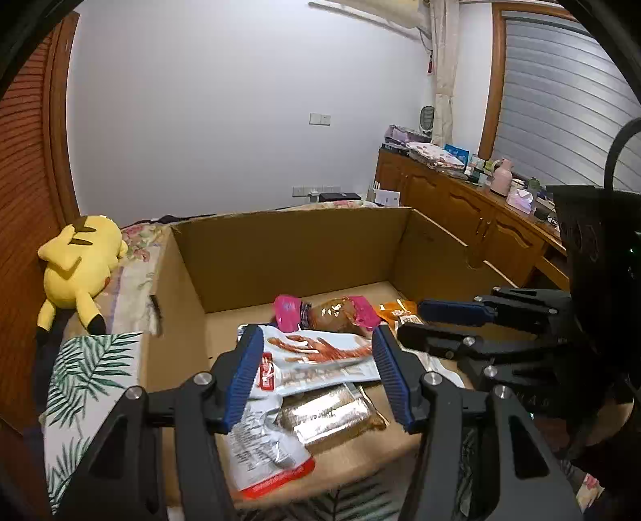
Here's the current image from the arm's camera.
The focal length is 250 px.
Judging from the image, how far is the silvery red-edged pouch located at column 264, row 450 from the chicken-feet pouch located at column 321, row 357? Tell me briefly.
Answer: Estimated: 10.4 centimeters.
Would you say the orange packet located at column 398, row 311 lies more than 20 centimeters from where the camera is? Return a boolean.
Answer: True
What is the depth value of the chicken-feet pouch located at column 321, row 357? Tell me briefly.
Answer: Maybe 22.4 centimeters.
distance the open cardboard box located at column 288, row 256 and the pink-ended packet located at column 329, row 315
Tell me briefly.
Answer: approx 8.1 centimeters
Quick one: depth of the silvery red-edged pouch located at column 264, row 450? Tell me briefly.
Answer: Looks like 14.5 centimeters.
